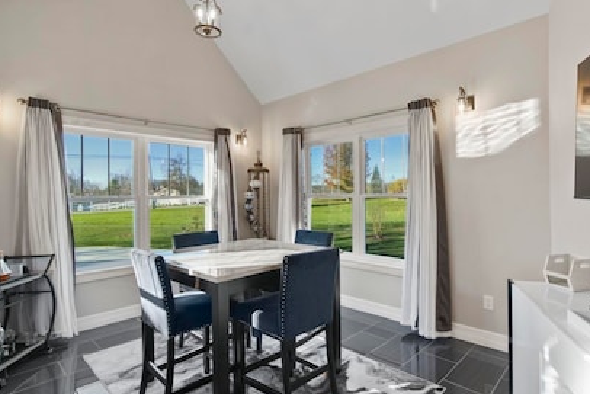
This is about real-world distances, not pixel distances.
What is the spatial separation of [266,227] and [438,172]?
2.65m

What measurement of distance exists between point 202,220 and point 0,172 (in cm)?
207

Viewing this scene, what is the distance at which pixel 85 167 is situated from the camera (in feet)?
12.2

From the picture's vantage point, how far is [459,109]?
295cm

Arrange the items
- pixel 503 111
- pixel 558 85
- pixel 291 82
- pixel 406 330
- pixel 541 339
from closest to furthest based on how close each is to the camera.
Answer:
pixel 541 339 < pixel 558 85 < pixel 503 111 < pixel 406 330 < pixel 291 82

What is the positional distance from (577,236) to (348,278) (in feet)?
7.79

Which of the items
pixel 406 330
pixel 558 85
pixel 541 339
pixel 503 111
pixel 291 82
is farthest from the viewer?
pixel 291 82

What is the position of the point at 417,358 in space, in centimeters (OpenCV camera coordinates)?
(100, 130, 273)

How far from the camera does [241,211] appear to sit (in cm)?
488

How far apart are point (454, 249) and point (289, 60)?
2.84 m

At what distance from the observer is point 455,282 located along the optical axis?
308 centimetres

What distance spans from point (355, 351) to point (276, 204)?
246cm

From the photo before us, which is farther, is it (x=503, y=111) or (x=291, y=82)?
(x=291, y=82)

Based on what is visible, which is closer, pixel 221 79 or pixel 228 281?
pixel 228 281

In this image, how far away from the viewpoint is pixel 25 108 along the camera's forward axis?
3195 mm

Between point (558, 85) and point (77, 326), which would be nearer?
point (558, 85)

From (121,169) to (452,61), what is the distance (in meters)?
3.59

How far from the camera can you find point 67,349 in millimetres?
3104

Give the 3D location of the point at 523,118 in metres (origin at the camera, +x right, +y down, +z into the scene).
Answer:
(1.83, -0.63, 2.62)

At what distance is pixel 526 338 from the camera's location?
174 centimetres

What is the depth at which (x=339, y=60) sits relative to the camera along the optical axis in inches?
151

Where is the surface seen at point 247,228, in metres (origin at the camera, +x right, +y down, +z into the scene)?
(-0.64, 0.45, 4.94)

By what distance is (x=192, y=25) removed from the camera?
4331 mm
